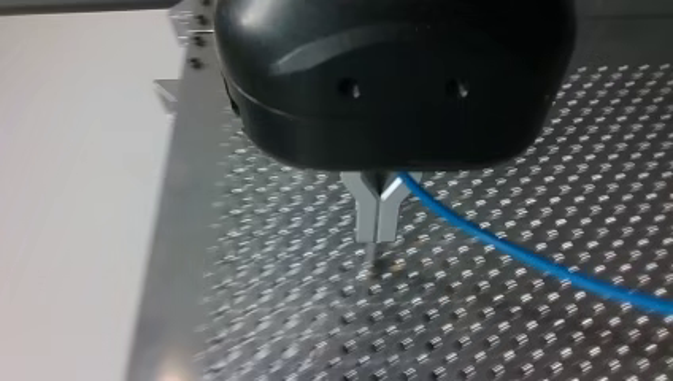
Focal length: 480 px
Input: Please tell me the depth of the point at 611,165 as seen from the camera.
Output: 41 centimeters
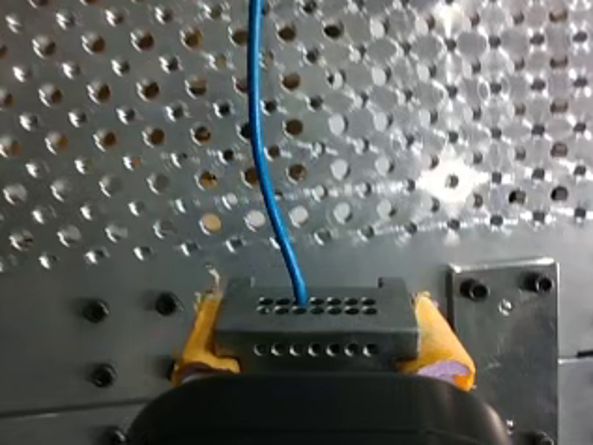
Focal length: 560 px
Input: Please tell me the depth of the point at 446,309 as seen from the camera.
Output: 26 centimeters
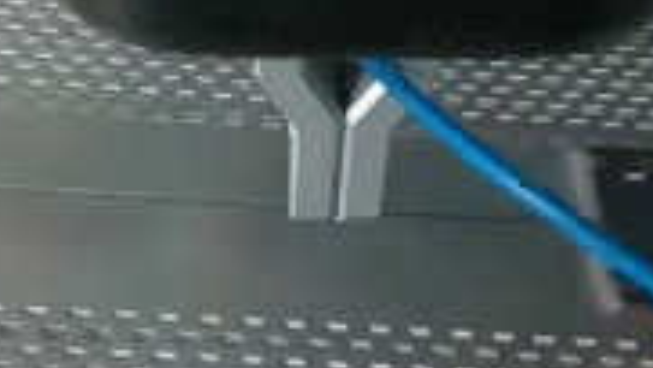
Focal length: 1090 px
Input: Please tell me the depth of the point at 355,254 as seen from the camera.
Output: 55 centimeters
